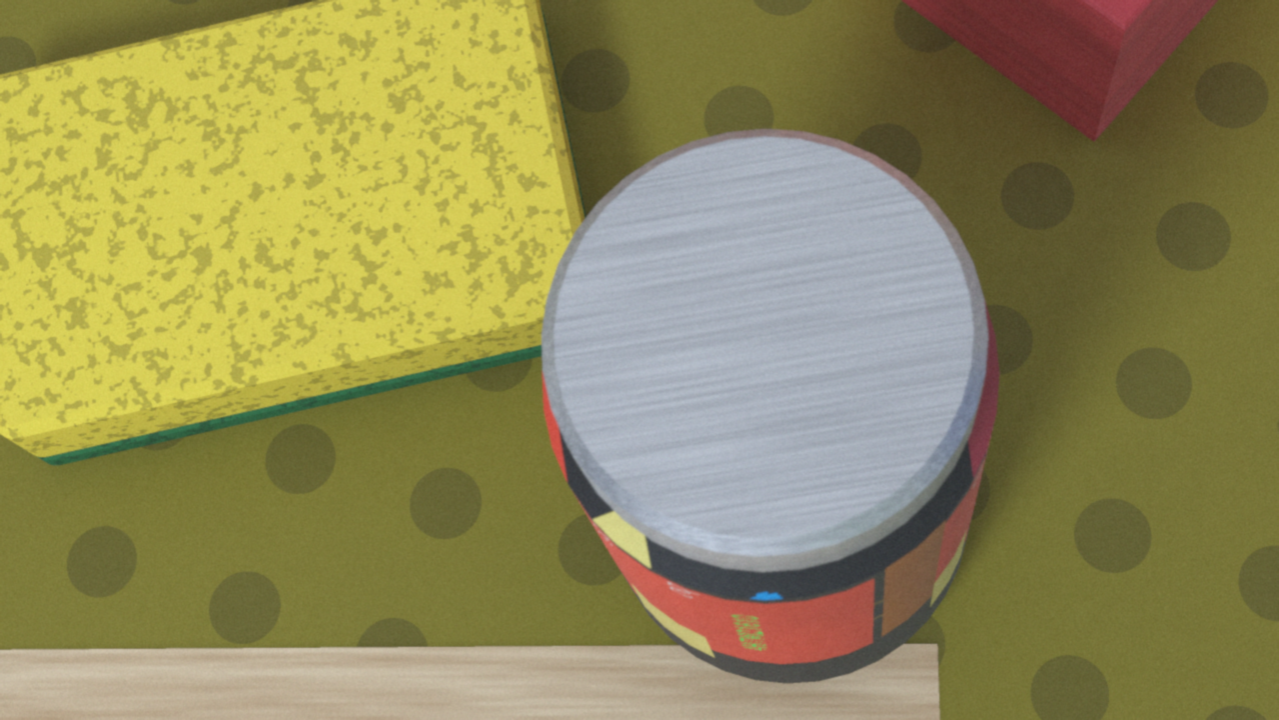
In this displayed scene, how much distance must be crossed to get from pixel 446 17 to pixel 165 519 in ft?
0.363

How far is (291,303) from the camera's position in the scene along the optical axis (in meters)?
0.379

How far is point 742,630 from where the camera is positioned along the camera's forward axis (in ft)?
1.028

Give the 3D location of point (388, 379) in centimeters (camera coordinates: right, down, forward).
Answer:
(-4.8, 0.4, 39.2)

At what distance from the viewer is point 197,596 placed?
0.390 meters

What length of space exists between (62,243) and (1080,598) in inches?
7.90

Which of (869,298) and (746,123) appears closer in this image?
(869,298)

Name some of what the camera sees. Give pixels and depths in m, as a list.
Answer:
- jar (773, 398): 0.272 m

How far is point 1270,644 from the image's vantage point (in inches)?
14.44

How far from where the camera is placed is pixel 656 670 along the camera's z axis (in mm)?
377

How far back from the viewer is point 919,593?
327 mm

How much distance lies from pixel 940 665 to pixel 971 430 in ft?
0.322

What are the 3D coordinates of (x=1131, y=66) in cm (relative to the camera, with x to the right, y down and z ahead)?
(9.0, -5.4, 37.6)

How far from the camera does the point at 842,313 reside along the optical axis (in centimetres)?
27.4

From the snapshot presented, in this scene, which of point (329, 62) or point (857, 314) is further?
point (329, 62)

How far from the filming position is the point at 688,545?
0.270 m

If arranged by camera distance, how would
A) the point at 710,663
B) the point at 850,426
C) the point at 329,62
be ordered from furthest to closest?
the point at 329,62
the point at 710,663
the point at 850,426

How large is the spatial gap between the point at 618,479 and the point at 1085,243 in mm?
154
